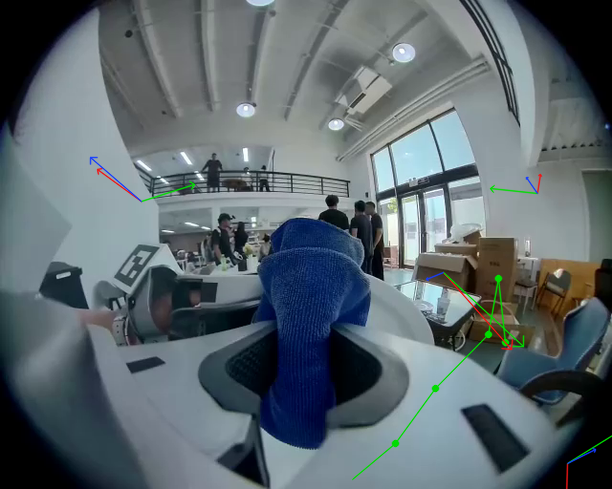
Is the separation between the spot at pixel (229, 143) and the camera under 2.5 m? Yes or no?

no

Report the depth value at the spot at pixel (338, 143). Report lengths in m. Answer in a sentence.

I'd estimate 5.62 m.

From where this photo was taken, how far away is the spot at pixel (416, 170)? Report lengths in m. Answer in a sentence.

The depth is 3.44 m.

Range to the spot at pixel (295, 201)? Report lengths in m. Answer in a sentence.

It's roughly 4.86 m from the lens.

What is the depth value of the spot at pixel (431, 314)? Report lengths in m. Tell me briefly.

0.60 m.

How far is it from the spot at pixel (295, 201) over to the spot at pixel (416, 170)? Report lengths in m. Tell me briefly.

Straight line: 4.05 m.

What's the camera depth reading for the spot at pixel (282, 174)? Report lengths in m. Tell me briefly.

Approximately 5.01 m.

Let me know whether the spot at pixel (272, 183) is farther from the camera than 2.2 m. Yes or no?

yes

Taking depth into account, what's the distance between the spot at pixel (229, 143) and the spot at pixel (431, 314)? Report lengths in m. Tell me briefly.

About 6.83 m, straight-line.

